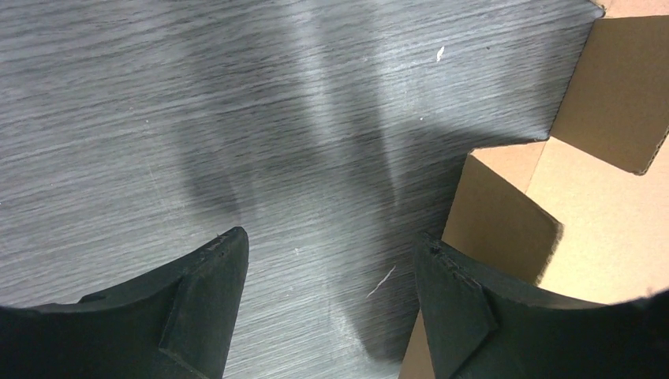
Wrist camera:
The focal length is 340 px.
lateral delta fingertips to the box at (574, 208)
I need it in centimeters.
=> About 14.7 centimeters to the right, I think.
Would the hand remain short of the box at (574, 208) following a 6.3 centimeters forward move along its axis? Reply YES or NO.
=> NO
